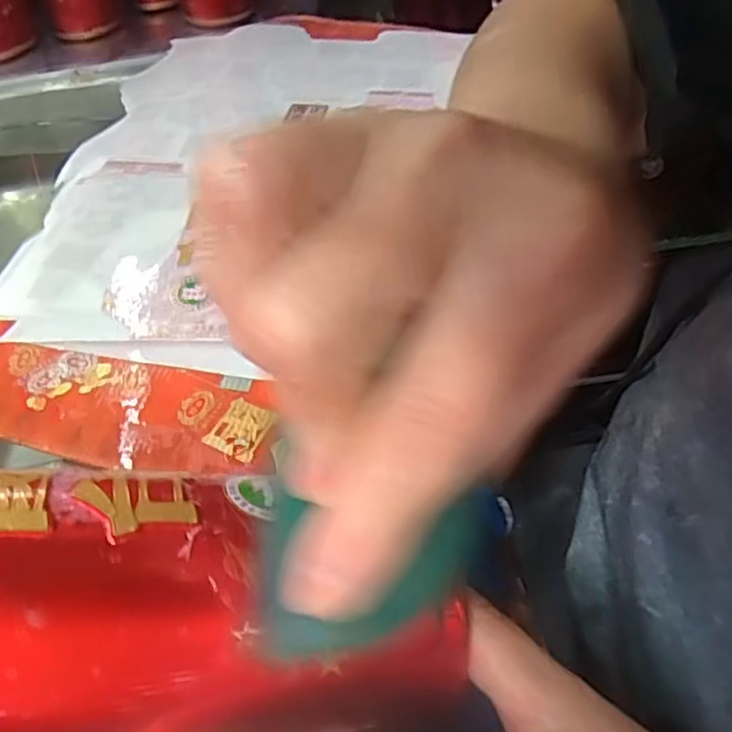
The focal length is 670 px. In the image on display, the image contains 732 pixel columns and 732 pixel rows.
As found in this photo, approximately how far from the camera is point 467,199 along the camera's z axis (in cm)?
12.1

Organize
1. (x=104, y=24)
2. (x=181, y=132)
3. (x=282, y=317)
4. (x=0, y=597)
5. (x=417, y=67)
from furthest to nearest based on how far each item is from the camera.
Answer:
1. (x=104, y=24)
2. (x=417, y=67)
3. (x=181, y=132)
4. (x=0, y=597)
5. (x=282, y=317)

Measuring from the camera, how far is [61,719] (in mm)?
151

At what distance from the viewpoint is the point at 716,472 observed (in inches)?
8.64

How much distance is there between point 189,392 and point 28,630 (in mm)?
188

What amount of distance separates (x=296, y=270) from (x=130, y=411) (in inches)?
9.65

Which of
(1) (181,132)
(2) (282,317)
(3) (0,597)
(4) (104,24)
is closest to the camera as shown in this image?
(2) (282,317)

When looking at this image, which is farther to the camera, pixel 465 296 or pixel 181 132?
pixel 181 132

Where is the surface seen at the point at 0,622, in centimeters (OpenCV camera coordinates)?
(-9.2, 6.4, 15.3)

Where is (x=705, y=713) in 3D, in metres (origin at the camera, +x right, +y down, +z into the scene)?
(0.098, 0.103, 0.208)

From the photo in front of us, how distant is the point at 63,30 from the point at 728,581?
702mm

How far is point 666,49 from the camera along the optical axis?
0.859ft

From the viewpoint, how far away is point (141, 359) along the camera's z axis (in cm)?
35.0

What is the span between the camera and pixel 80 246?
409 mm

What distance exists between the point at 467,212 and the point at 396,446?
0.042m

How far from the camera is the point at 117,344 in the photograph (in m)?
0.353

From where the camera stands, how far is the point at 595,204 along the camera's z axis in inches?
4.75

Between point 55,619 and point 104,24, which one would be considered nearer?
point 55,619

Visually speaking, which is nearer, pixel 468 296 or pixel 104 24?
pixel 468 296

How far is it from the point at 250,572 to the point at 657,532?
14.8 centimetres

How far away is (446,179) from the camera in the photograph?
12.1cm

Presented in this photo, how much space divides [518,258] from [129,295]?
306 mm

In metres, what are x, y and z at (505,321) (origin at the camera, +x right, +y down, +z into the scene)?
(0.023, -0.007, 0.118)
